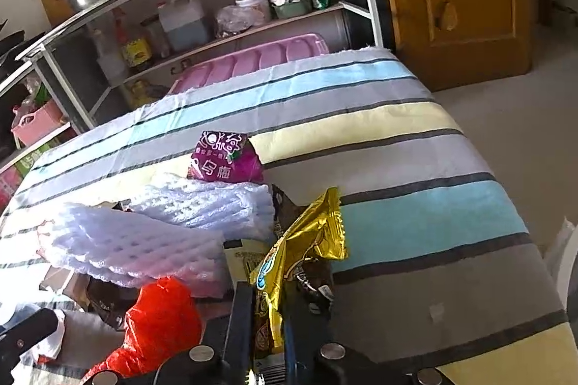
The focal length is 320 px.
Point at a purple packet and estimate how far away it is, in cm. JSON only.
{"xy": [225, 156], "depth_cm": 19.9}
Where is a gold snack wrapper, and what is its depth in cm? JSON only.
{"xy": [294, 258], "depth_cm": 12.7}
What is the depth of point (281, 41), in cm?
99.4
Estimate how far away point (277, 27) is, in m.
1.05
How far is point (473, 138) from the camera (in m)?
0.86
